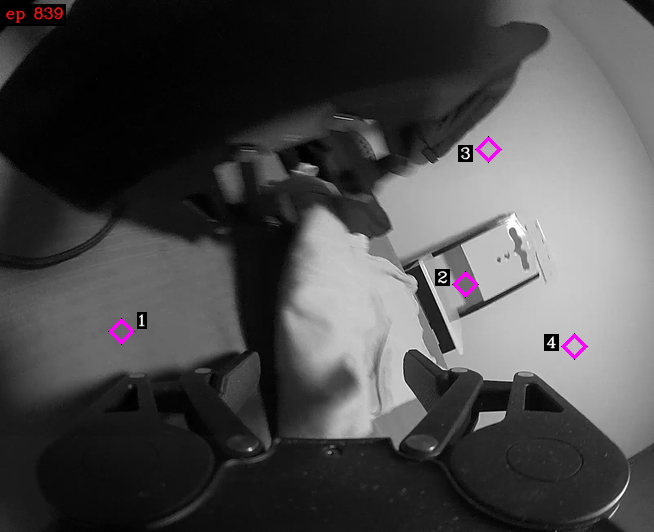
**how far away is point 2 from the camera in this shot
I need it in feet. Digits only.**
4.9

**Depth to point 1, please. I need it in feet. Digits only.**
0.3

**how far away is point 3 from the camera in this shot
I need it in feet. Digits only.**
4.3

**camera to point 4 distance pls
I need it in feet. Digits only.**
4.5

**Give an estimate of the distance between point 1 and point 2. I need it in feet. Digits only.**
5.2

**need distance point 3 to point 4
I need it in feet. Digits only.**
4.2

